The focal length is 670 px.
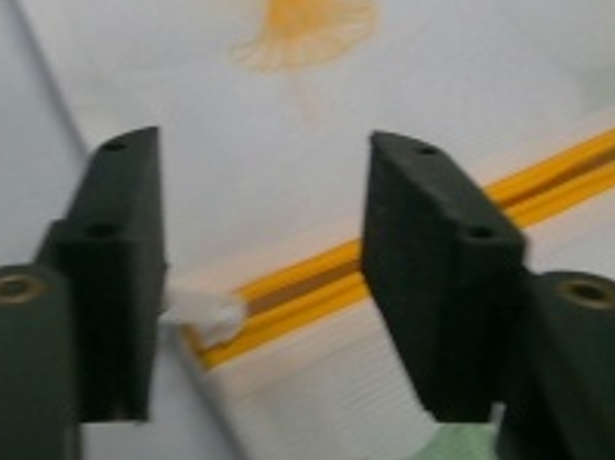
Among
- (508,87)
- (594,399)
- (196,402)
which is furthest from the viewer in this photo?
(508,87)

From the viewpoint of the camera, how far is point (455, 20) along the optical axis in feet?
0.68

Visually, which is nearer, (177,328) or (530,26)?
(177,328)

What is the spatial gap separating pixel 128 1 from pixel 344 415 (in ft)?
0.41

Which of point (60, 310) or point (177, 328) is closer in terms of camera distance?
point (60, 310)

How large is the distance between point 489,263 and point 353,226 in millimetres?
86

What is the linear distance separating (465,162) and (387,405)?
0.07 m

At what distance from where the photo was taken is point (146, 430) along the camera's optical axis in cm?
13.4

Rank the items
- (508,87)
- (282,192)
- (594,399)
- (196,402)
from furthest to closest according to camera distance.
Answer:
(508,87)
(282,192)
(196,402)
(594,399)

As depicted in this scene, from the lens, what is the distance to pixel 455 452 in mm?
148

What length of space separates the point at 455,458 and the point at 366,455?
2.0cm

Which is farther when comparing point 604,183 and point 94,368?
point 604,183

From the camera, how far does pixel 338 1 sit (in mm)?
200

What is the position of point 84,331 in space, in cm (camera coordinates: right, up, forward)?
(-2.8, -1.3, 8.2)

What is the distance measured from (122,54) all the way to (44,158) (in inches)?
1.48

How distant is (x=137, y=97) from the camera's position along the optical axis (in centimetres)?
16.9

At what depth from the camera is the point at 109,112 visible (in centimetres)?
16.5

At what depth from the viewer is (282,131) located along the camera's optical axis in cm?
17.5

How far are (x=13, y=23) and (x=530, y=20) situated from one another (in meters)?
0.15

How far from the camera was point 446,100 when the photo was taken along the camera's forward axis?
0.19 metres

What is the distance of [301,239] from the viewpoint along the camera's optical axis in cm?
16.2

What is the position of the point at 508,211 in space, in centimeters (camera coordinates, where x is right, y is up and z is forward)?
(5.0, 0.5, 17.9)

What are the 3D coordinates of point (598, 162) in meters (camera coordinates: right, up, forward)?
(0.079, 0.019, 0.195)
